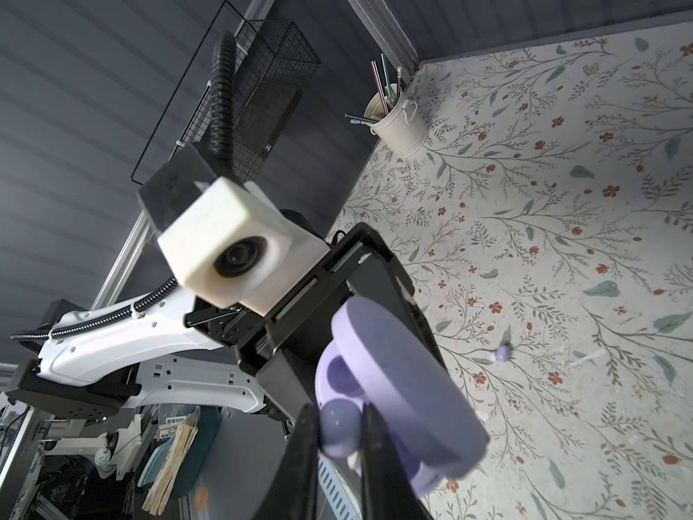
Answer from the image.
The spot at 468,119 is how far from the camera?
58.5 centimeters.
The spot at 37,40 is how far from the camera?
43.0 centimeters.
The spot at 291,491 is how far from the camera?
6.2 centimeters.
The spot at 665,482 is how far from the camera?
27.8 centimeters.
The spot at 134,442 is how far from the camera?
108.7 centimeters.
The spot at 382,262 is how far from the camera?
14.0 centimeters.
